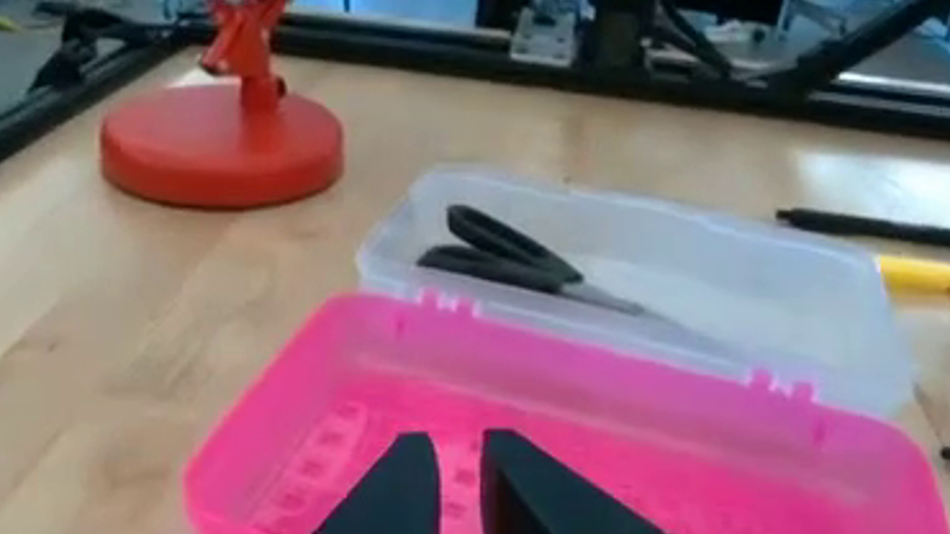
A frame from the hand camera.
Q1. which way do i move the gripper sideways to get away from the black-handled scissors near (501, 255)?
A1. left

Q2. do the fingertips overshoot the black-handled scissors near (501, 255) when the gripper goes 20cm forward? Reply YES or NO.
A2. NO

